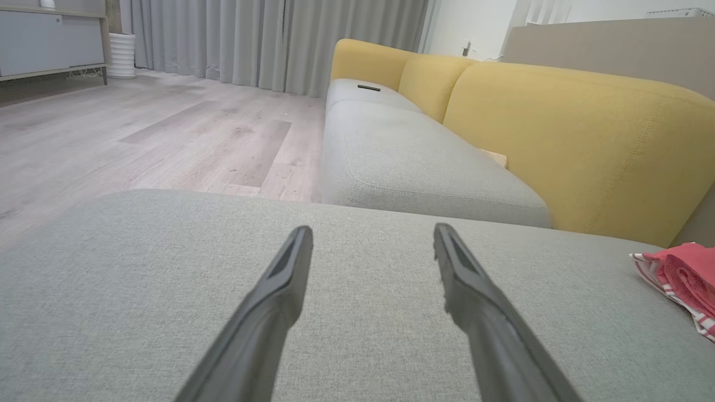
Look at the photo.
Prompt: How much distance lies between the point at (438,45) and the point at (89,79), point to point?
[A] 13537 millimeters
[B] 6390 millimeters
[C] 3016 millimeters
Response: C

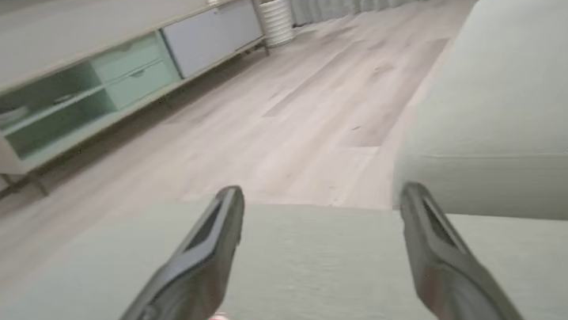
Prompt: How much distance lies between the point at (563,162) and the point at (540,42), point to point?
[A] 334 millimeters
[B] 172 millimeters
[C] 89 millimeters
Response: A

